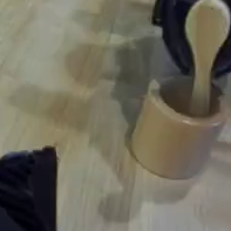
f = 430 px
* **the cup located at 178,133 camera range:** 299 mm
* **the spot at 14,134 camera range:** 329 mm
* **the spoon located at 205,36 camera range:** 266 mm
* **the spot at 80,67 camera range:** 411 mm
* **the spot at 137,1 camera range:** 532 mm
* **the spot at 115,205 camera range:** 299 mm
